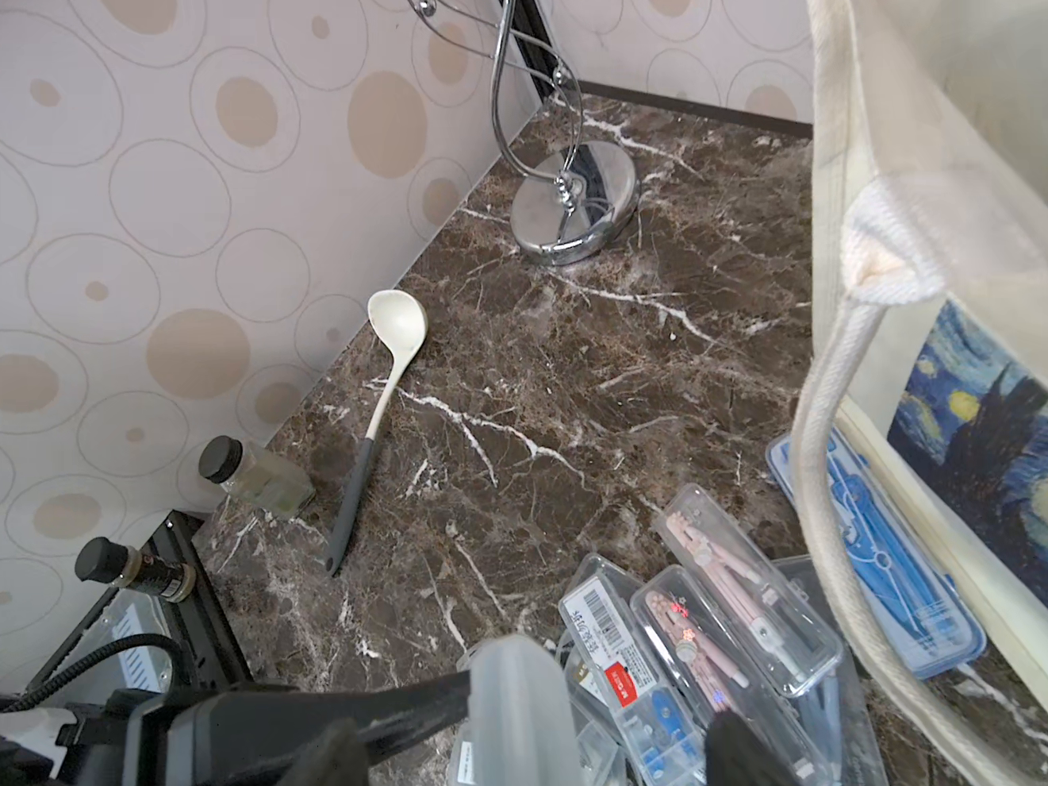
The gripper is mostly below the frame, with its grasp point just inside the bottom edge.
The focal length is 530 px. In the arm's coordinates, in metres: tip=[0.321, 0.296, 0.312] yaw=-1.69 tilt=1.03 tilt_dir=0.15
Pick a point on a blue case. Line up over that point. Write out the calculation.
Blue case: at (934, 630)
Spot straight below the gripper: (535, 743)
Gap right in the image ≈ 0.125 m
Gap up in the image ≈ 0.060 m
Image right, in the arm's axes = (cos(yaw), sin(yaw)) = (cos(-1.69), sin(-1.69)) = (-0.119, -0.993)
Image up, in the arm's axes = (-sin(yaw), cos(yaw)) = (0.993, -0.119)
Move = gap right × image right + gap up × image up = 0.125 × (-0.119, -0.993) + 0.060 × (0.993, -0.119) = (0.045, -0.131) m
New position = tip + move = (0.321, 0.296) + (0.045, -0.131) = (0.366, 0.165) m
Length of the move = √(0.045² + (-0.131)²) = 0.139 m
Lined up before moving (within 0.02 m)? 0.139 ≥ 0.02, so no
